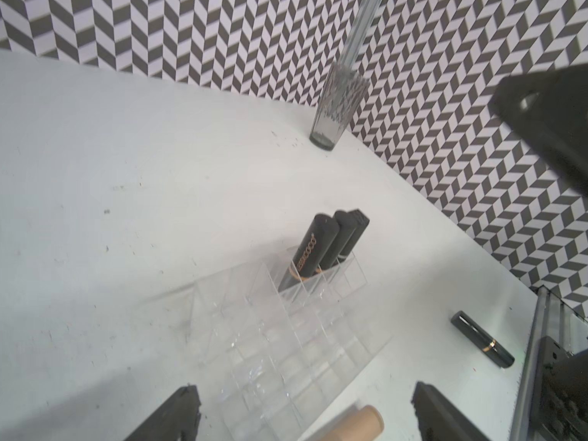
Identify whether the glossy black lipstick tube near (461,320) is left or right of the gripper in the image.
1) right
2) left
1)
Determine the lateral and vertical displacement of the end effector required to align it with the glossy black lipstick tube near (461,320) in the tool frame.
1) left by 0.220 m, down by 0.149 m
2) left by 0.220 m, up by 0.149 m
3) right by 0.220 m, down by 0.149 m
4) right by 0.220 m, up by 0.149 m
3)
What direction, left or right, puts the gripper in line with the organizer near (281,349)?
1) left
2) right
1)
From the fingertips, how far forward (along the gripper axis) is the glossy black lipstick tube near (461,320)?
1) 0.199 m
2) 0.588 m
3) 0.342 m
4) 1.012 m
1)
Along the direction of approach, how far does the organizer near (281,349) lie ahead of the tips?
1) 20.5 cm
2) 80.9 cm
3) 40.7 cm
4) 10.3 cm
4)
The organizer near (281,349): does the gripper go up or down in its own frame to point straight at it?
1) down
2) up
1)
